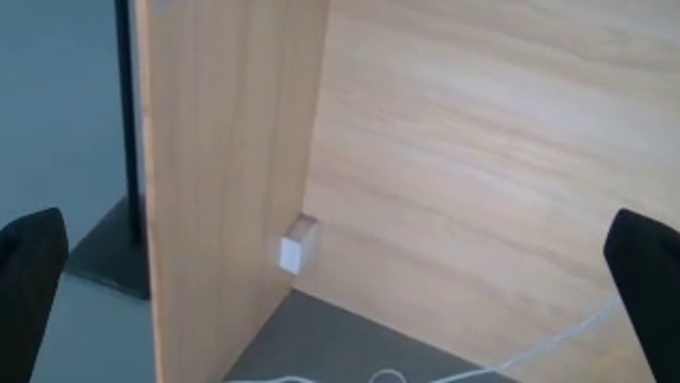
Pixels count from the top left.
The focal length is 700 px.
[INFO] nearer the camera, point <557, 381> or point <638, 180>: Point <638, 180>.
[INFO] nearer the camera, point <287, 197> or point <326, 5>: Point <326, 5>.
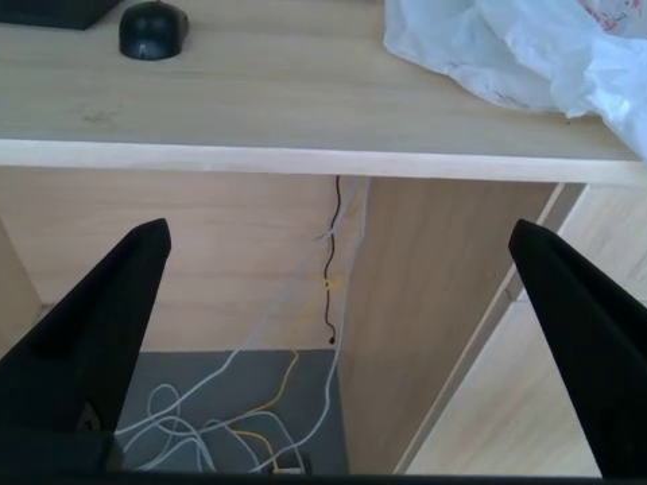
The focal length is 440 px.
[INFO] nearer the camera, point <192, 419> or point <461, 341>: Point <461, 341>.
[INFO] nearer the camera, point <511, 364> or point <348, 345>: Point <511, 364>.
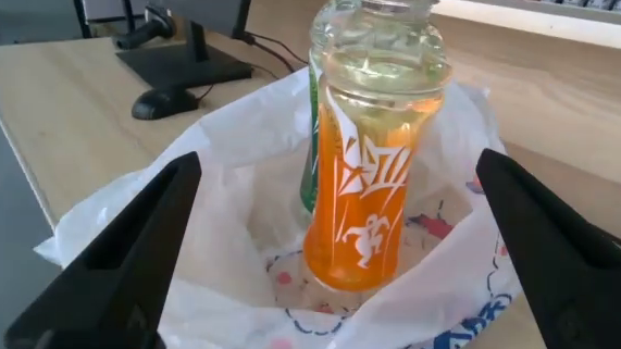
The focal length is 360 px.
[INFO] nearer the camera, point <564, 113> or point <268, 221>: Point <268, 221>.
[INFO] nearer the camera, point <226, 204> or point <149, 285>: Point <149, 285>.
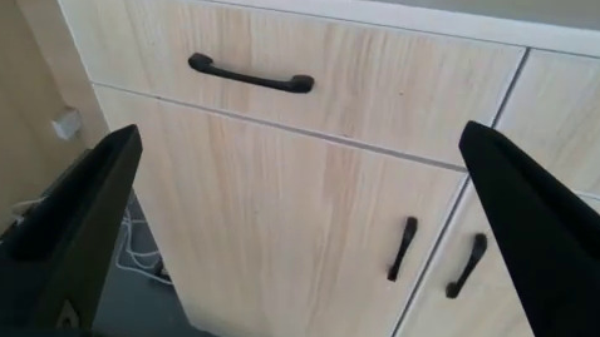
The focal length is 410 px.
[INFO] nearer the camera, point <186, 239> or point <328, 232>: Point <328, 232>.
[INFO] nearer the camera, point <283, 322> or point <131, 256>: Point <283, 322>.
